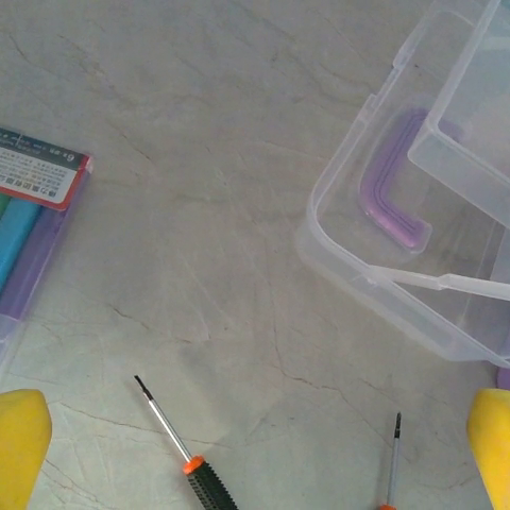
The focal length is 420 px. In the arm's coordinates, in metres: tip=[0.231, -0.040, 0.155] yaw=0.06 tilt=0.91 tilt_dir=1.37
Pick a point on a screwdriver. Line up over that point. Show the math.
Screwdriver: at (208, 488)
Where the gripper would land: (174, 429)
Gap right in the picture: about 0.017 m
Gap up in the picture: about -0.026 m
Picture right, in the arm's axes = (cos(yaw), sin(yaw)) = (cos(0.06), sin(0.06)) = (0.998, 0.060)
Picture up, in the arm's axes = (-sin(yaw), cos(yaw)) = (-0.060, 0.998)
Move = gap right * picture right + gap up * picture up = 0.017 * (0.998, 0.060) + (-0.026) * (-0.060, 0.998) = (0.019, -0.025) m
Target = tip + move = (0.231, -0.040) + (0.019, -0.025) = (0.250, -0.065) m
Length of the move = sqrt(0.019^2 + (-0.025)^2) = 0.031 m
Lined up already (within 0.02 m)? 0.031 >= 0.02, so no
